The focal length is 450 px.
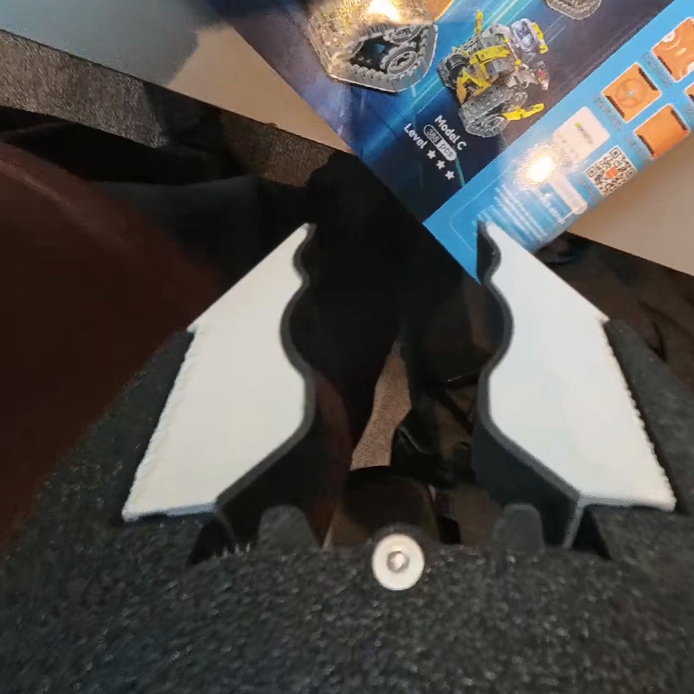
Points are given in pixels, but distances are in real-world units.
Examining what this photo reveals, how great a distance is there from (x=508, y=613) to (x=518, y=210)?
0.121 metres

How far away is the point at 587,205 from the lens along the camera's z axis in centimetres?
13.2

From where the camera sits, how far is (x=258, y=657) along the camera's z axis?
0.169ft

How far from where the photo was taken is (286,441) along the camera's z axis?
0.243ft

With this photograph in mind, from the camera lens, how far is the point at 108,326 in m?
0.184

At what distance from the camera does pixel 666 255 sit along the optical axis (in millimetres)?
147

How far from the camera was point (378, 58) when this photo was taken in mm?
123

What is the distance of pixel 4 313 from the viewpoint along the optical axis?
0.157 metres

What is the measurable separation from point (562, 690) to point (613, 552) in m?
0.019

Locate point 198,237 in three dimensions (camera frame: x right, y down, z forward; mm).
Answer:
(-81, -66, 260)

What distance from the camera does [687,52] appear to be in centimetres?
10.4

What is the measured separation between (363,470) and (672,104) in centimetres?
29.2

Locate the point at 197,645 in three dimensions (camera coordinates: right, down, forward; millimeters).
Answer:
(-14, 29, 53)

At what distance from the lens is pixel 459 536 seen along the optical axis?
0.449 meters

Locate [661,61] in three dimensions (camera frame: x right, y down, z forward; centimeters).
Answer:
(9.1, -8.2, 10.7)
